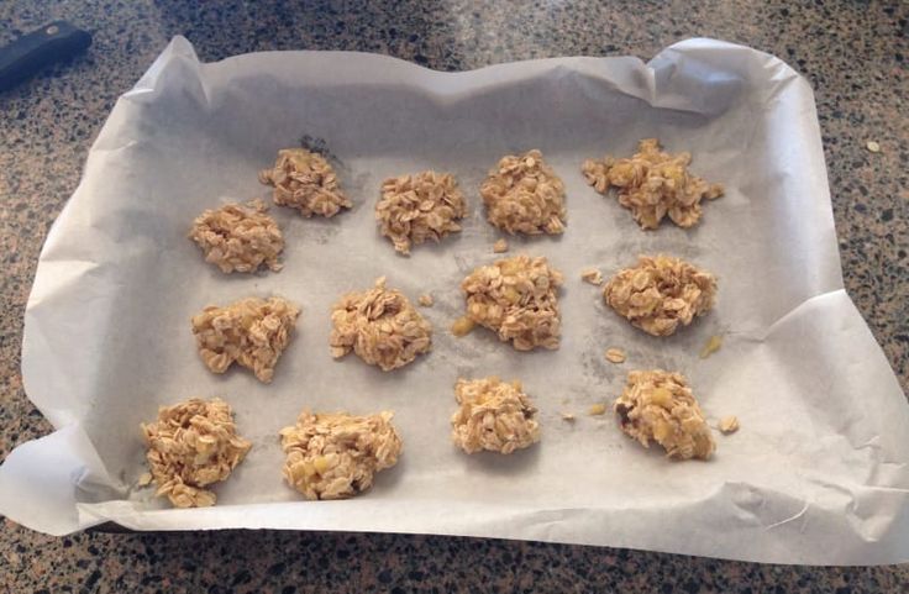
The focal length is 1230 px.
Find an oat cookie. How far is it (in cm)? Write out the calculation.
Location: (653, 184)
Edges: (583, 164), (719, 196)
Span in pixels = √((719 - 583)² + (196 - 164)²) = 140 px
True span ≈ 7.3 cm
Depth = focal length × true span / span in pixels = 1230 × 7.3 / 140 = 64.1 cm
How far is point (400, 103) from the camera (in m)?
0.653
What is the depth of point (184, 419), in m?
0.576
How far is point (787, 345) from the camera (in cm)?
59.0
